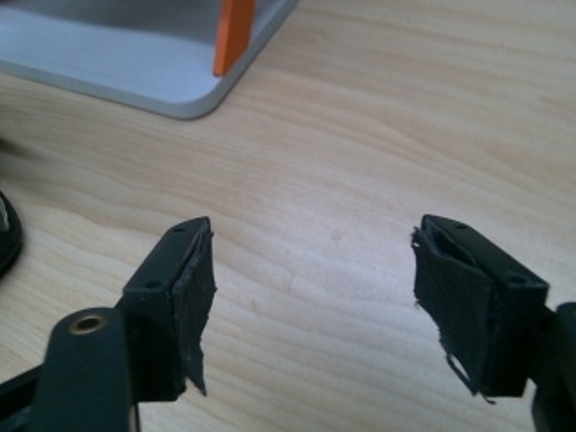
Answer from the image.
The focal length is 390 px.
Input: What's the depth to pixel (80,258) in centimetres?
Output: approximately 19.6 cm
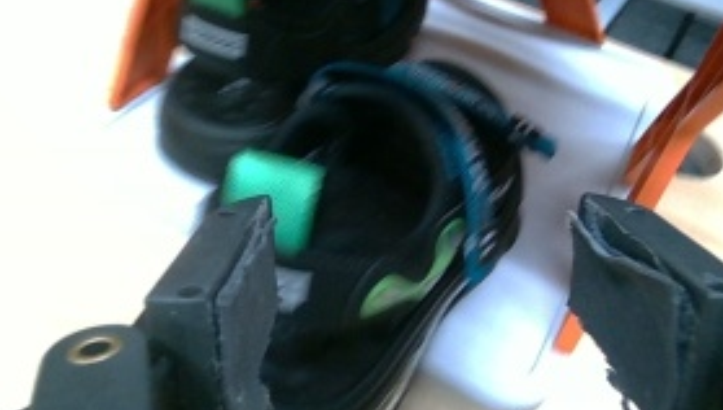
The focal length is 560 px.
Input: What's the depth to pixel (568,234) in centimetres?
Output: approximately 25.4 cm
